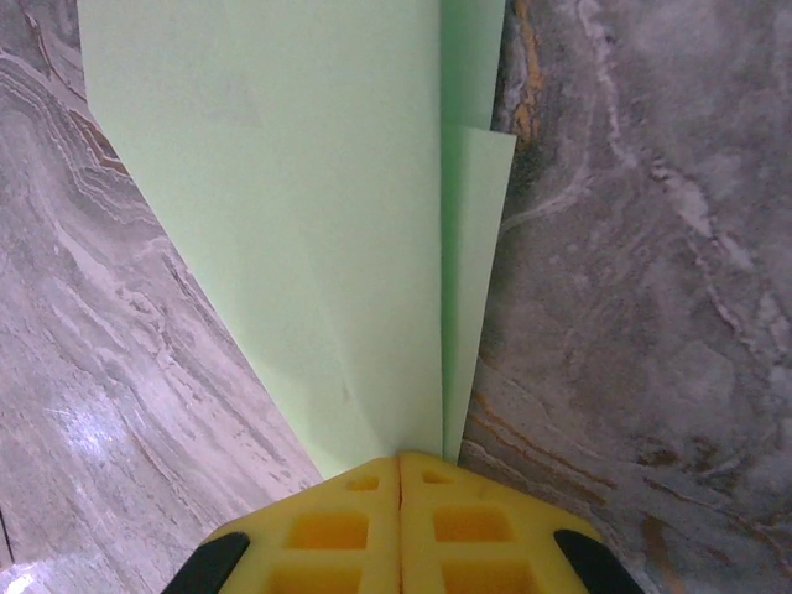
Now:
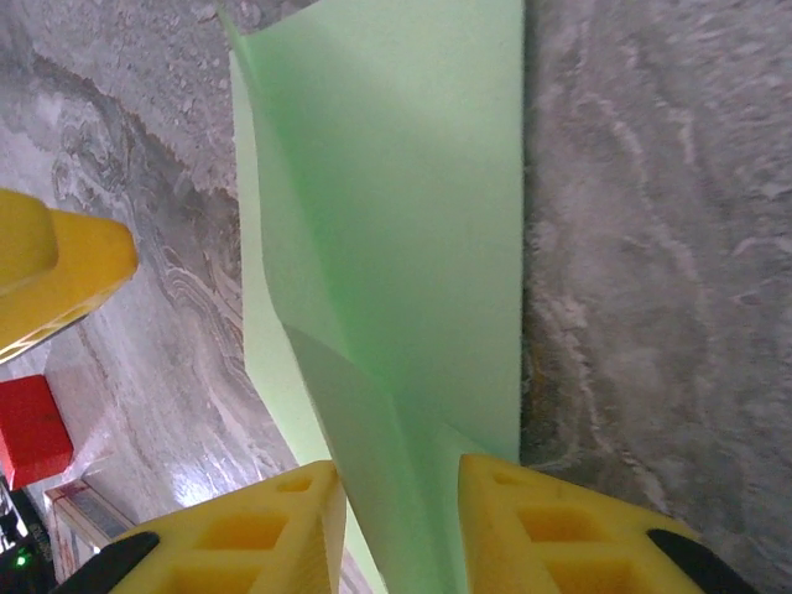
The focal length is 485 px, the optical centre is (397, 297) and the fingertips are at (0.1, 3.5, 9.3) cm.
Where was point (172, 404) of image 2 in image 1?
[5, 261]
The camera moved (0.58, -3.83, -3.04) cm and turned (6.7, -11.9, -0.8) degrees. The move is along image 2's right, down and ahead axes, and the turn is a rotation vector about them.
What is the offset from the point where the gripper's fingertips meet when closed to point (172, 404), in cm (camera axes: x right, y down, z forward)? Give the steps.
In image 1: (5, 261)
Lens distortion: small
Corrected for the turn = (5, 261) rotated by (-6.7, 11.9, 0.8) degrees = (150, 315)
Parallax in y = 315 − 404 = -89 px
Pixels from centre = 315 − 297 = 18 px
Depth = (focal length × move down − pixels from centre × move ahead) / parallax = (485 × (-3.83) − 18 × (-3.04)) / (-89) = (-1857.55 − (-54.72)) / (-89) = -1802.83 / (-89) = 20.3 cm
Right of the camera = (x − centre x) × depth / focal length = (172 − 397) × 20.3 / 485 = -9.4 cm
Down from the camera = (y − centre y) × depth / focal length = (404 − 297) × 20.3 / 485 = 4.5 cm
Offset = (right, down, depth) − fingertips = (-9.4, 4.5, 20.3) − (0.1, 3.5, 9.3) = (-9.5, 1.0, 11.0) cm
If I closed now, would that point be between the fingertips? no
